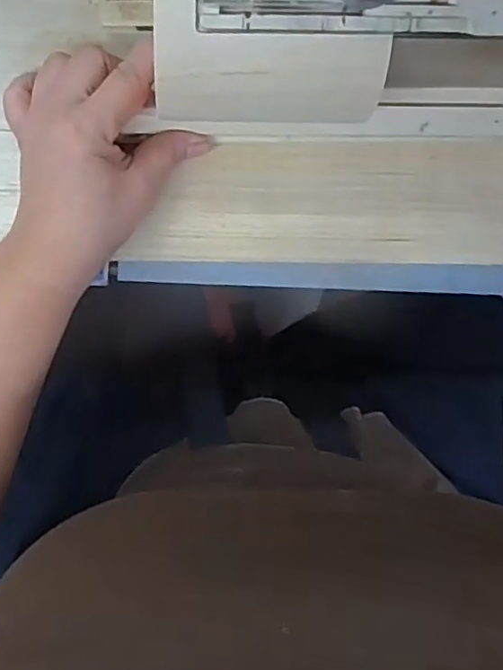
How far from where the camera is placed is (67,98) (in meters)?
0.26

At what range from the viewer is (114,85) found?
25.6 centimetres

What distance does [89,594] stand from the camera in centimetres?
21.7

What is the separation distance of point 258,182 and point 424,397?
0.23m

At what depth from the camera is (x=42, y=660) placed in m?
0.20

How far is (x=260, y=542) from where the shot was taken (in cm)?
23.3

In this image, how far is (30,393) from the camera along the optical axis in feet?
0.94

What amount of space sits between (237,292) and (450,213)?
0.30m

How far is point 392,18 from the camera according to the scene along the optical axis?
23.1 centimetres

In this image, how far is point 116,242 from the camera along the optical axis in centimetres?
28.8

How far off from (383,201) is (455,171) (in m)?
0.05

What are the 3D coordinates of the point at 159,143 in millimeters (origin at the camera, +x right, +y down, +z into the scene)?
(-47, -100, 292)

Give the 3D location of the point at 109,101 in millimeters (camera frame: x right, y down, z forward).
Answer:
(-65, -107, 254)

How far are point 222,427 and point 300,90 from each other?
0.703 feet

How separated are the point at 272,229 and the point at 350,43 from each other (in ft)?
0.37

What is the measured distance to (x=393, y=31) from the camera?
0.23 meters

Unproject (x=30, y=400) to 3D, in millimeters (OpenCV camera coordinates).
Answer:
(-106, 28, 291)

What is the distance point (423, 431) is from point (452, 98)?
0.24 meters

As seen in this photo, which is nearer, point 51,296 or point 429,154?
point 51,296
